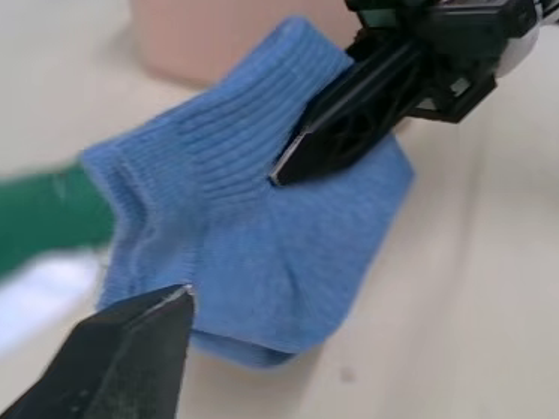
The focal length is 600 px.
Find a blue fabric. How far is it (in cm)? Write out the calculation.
Location: (276, 259)
Edge pixels: (177, 108), (327, 337)
Size in the image = sqrt((327 - 177)**2 + (337 - 108)**2) = 274 px
True size ~ 9.4 cm
Depth = focal length * true size / size in the image = 600 * 9.4 / 274 = 20.6 cm
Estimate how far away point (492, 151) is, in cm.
41.0
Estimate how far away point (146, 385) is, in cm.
7.6
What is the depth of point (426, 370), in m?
0.26
